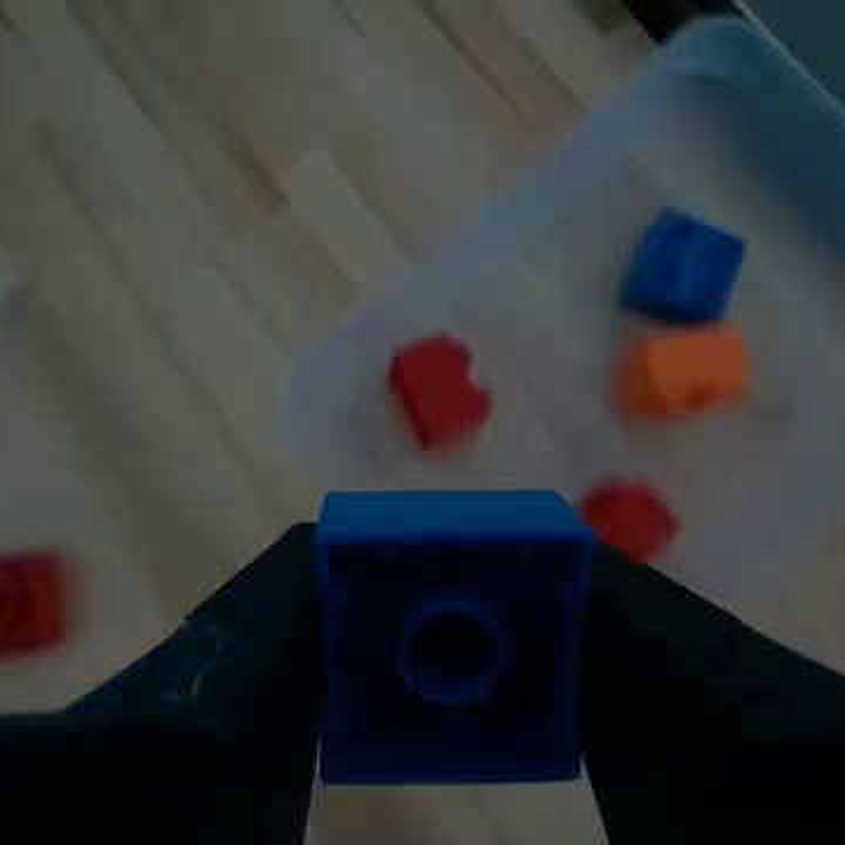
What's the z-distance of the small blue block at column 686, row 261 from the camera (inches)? 10.2 in or so.
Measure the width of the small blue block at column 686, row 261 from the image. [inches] 1.3 in wide.
